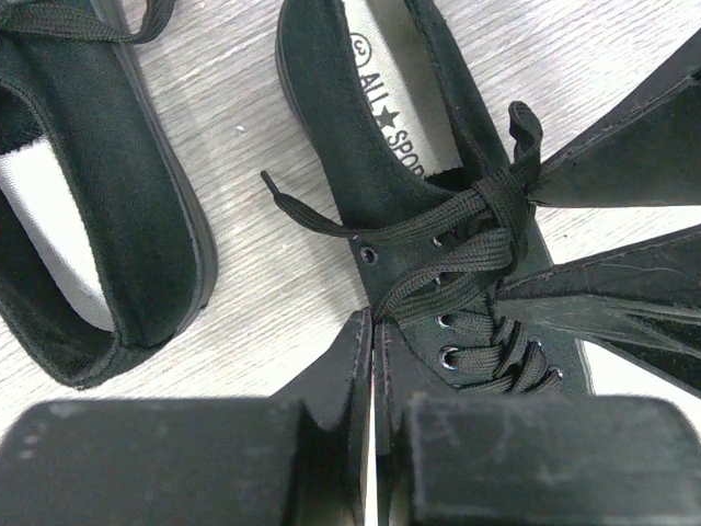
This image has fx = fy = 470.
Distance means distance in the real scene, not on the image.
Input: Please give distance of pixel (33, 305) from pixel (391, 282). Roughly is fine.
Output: about 11 centimeters
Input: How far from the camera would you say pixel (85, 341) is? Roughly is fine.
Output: about 16 centimeters
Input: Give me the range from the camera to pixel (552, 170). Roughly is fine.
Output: about 14 centimeters
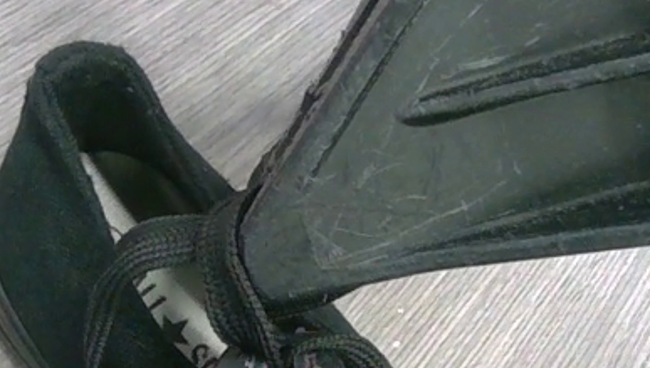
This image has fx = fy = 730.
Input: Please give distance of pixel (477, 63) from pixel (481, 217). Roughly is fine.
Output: about 2 centimeters
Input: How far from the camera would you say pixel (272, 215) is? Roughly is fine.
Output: about 11 centimeters
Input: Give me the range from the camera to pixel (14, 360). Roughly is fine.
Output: about 18 centimeters
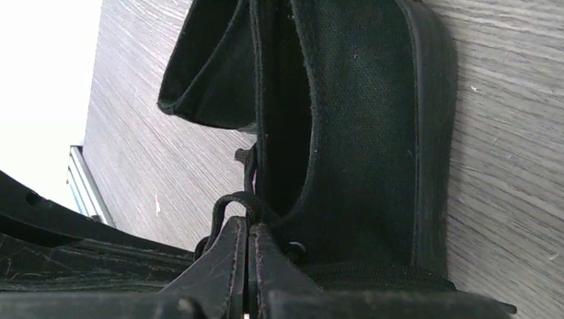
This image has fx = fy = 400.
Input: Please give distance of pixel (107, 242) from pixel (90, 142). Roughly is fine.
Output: about 52 centimeters
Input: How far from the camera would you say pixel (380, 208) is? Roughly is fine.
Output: about 15 centimeters
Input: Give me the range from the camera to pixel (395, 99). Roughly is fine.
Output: about 14 centimeters
